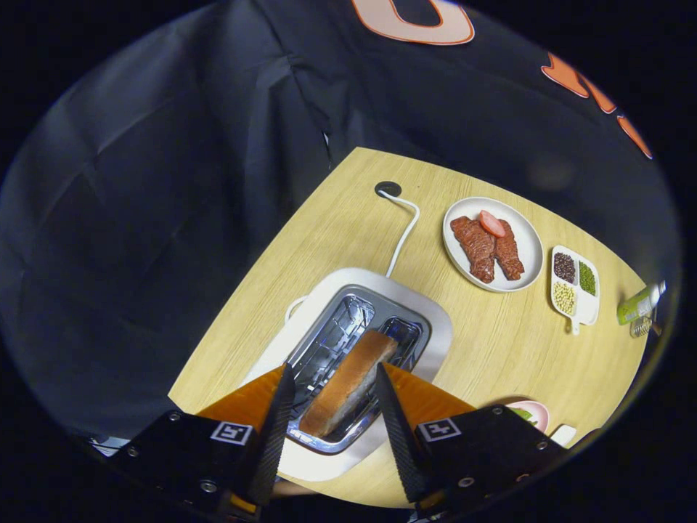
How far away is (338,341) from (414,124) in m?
0.71

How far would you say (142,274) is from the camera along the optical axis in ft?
1.71

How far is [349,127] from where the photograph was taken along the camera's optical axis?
0.74 metres

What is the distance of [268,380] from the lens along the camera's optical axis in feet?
0.37

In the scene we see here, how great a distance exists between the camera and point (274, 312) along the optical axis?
37.0 cm

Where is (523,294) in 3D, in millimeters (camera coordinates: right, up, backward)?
(303, -60, -326)

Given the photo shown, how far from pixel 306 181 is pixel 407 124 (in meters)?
0.45

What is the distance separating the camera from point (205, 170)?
582mm

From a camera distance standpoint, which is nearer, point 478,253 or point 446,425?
point 446,425

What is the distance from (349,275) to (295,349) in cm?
8.4

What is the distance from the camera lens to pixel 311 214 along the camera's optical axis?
47.5 cm

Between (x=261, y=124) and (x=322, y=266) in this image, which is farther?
(x=261, y=124)

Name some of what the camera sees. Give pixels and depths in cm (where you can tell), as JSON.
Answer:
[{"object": "green bottle", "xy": [638, 305]}, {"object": "white plate", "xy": [527, 243], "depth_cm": 36.1}, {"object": "white cord", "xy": [403, 237]}, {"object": "pale wood-grain desk", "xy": [502, 356], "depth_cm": 28.1}, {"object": "toaster", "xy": [359, 326], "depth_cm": 18.2}, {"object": "pink plate", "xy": [534, 412]}]

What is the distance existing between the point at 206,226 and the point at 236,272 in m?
0.26

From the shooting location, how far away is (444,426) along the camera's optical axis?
2.39 inches

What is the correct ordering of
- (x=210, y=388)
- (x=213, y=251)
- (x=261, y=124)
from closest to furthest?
(x=210, y=388)
(x=261, y=124)
(x=213, y=251)

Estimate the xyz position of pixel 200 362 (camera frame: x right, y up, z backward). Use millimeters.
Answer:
(-265, -206, -333)

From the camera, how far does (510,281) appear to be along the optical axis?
0.33 metres
